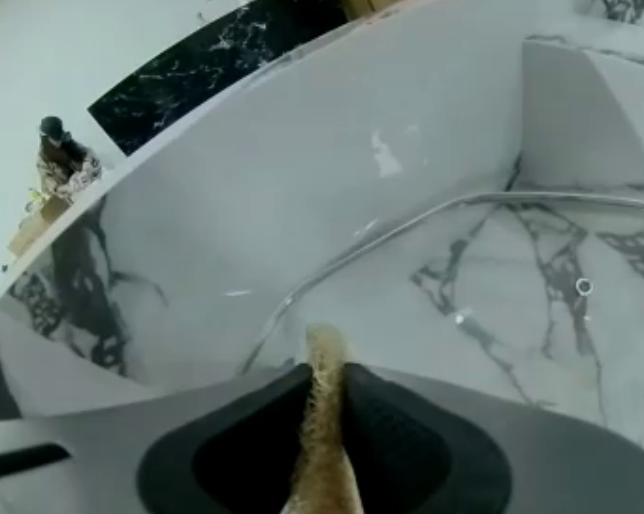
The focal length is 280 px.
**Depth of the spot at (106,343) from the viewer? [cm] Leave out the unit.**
12.8

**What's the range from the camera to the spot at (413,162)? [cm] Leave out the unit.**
14.6

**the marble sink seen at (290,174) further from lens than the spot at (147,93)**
no

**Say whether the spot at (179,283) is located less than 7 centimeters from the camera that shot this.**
no

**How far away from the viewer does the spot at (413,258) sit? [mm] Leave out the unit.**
201

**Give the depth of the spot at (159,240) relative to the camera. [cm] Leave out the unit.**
11.0

